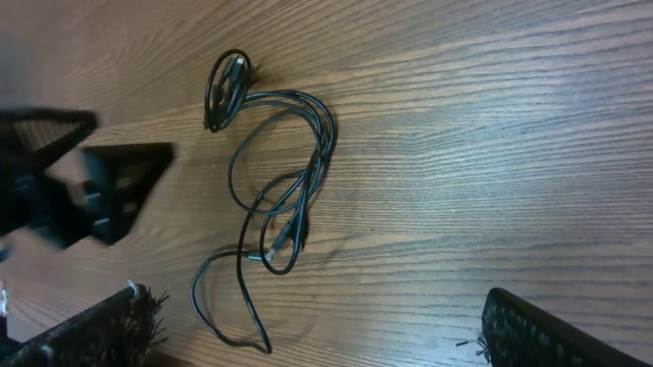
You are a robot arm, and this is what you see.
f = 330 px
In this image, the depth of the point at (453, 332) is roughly 0.279 m.
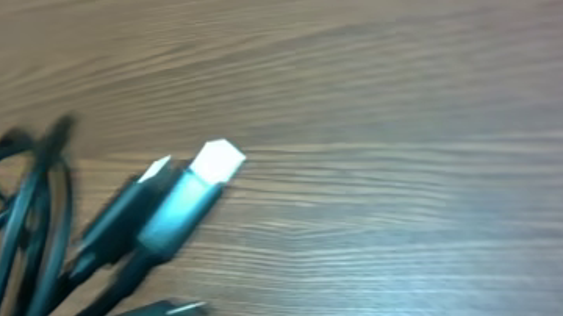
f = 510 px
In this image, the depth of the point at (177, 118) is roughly 0.474 m.
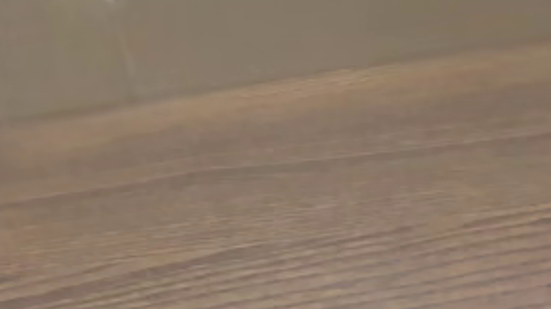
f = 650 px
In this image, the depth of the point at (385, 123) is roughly 0.528 m.
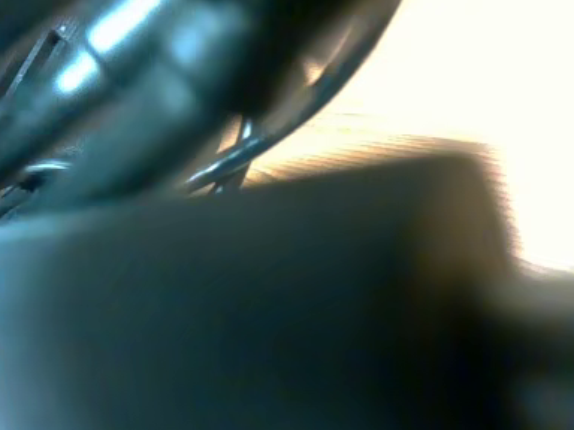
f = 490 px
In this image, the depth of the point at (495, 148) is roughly 0.470 m.
